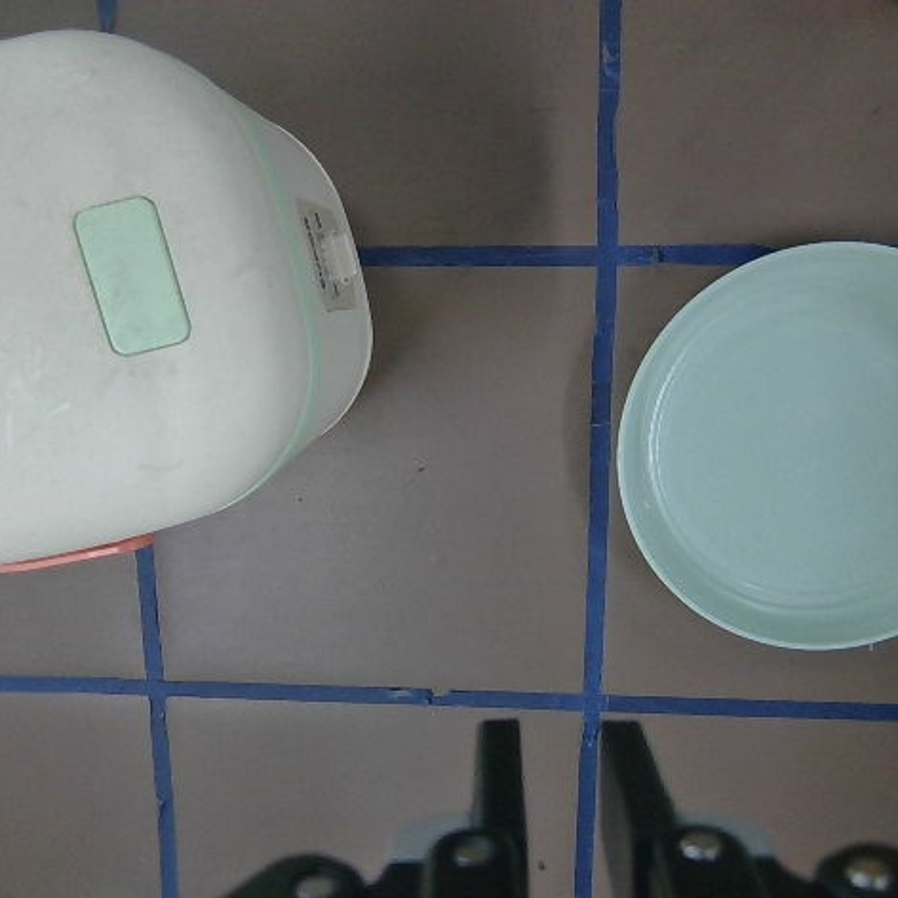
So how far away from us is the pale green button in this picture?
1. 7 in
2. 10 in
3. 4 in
2.
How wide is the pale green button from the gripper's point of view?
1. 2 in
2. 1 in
2.
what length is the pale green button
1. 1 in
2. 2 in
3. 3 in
2.
